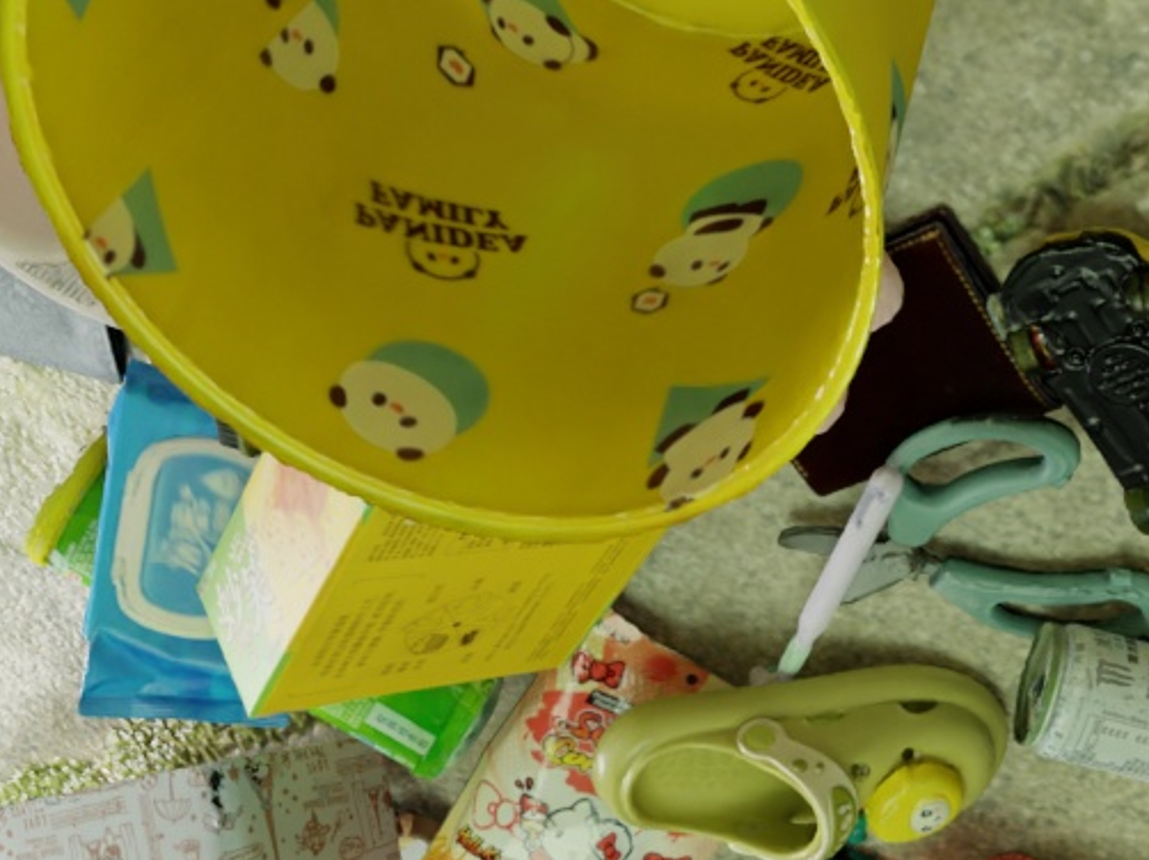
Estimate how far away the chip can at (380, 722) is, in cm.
98.2
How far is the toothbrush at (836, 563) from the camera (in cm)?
90.4
